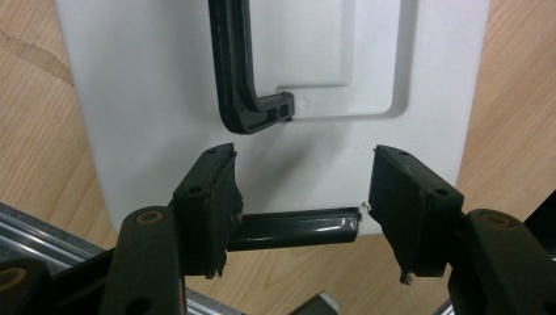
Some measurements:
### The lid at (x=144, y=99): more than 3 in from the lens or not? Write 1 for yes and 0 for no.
1

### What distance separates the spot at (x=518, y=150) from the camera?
~6.7 in

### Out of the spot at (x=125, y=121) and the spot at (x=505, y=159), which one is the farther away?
the spot at (x=505, y=159)

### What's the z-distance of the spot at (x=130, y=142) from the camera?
~5.0 in

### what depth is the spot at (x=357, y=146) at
~5.3 in

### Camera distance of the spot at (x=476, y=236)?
~2.5 in

